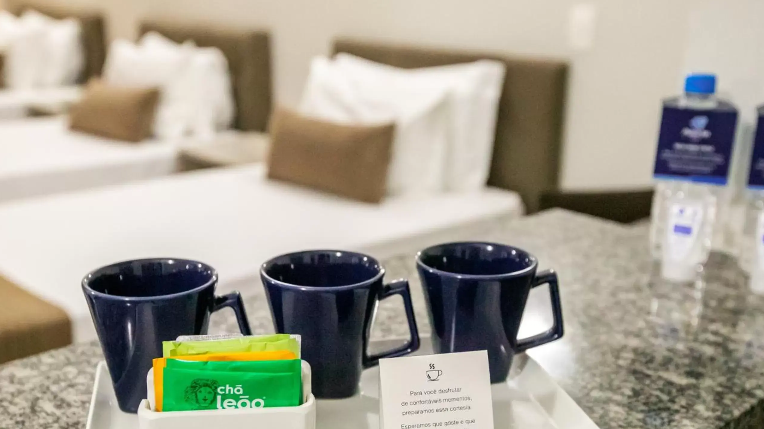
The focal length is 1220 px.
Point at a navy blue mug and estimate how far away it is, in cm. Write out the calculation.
Pixel: (150, 315)
Edge pixels: (103, 352), (209, 266)
Size in pixels = sqrt((209 - 103)^2 + (352 - 266)^2) = 136 px
Physical size ≈ 7.9 cm
Depth = focal length * physical size / size in pixels = 1220 * 7.9 / 136 = 70.9 cm
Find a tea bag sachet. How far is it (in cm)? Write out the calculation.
Pixel: (228, 372)
Edge pixels: (152, 378), (300, 367)
Size in pixels = sqrt((300 - 152)^2 + (378 - 367)^2) = 148 px
Physical size ≈ 7.6 cm
Depth = focal length * physical size / size in pixels = 1220 * 7.6 / 148 = 62.6 cm
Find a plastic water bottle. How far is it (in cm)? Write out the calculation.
Pixel: (690, 176)
Edge pixels: (676, 280), (704, 74)
Size in pixels = sqrt((704 - 676)^2 + (280 - 74)^2) = 208 px
Physical size ≈ 18.2 cm
Depth = focal length * physical size / size in pixels = 1220 * 18.2 / 208 = 106.8 cm
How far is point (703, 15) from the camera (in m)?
1.113
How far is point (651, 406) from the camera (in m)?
0.772
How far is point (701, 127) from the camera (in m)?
1.061
